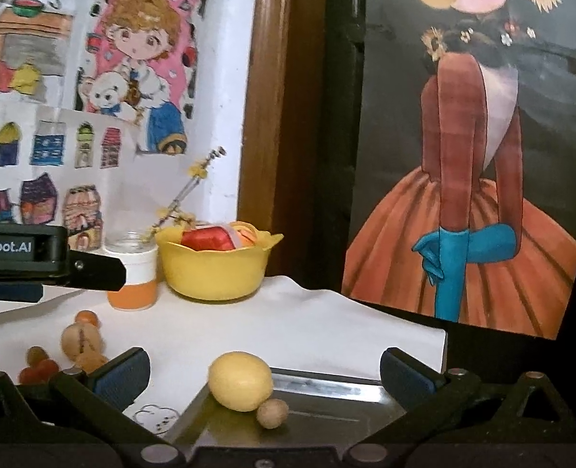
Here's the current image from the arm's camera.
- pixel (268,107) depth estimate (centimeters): 65.9
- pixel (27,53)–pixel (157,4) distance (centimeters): 26.0
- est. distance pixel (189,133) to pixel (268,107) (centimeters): 15.8
